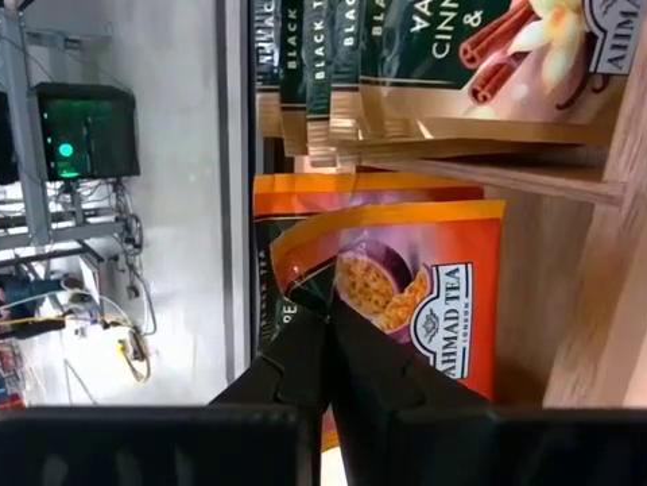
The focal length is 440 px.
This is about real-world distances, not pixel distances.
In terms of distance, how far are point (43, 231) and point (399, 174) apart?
8.900 feet

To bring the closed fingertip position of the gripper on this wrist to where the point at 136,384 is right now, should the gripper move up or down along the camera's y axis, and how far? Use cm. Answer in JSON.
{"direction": "down", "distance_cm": 98.2}

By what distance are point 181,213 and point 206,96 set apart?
61.5cm

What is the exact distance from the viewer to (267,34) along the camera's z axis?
0.357 ft

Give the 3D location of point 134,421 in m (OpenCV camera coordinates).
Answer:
(-0.015, 0.014, 0.034)

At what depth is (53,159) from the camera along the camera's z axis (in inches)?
84.46

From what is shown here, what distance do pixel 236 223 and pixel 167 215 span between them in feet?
2.117

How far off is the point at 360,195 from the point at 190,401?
8.520ft

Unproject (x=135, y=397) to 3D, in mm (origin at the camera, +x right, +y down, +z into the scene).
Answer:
(-1369, 1124, 3047)

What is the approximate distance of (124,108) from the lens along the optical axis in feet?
7.454

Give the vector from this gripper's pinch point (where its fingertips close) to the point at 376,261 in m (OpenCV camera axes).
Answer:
(0.012, -0.016, 0.003)

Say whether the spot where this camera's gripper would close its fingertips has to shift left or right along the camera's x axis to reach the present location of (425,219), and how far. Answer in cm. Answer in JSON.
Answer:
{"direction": "right", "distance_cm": 2.5}

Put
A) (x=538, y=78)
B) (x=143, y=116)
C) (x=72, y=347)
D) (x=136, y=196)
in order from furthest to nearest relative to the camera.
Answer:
1. (x=72, y=347)
2. (x=136, y=196)
3. (x=143, y=116)
4. (x=538, y=78)

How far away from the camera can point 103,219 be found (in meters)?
2.685

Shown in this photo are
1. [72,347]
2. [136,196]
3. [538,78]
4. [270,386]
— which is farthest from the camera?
[72,347]

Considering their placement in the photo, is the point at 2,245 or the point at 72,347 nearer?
the point at 2,245

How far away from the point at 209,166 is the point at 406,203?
1840mm

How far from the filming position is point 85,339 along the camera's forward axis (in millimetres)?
3605

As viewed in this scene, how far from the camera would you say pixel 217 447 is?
35mm

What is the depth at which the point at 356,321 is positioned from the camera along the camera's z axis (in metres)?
0.093

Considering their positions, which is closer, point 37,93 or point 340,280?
point 340,280

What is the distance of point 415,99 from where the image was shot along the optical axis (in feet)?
0.331

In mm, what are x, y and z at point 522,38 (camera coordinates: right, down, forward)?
(43, -44, 98)

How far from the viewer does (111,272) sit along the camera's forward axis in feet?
9.620

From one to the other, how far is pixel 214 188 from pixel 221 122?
0.287 m

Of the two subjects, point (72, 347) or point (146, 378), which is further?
point (72, 347)

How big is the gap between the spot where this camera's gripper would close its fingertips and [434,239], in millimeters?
35
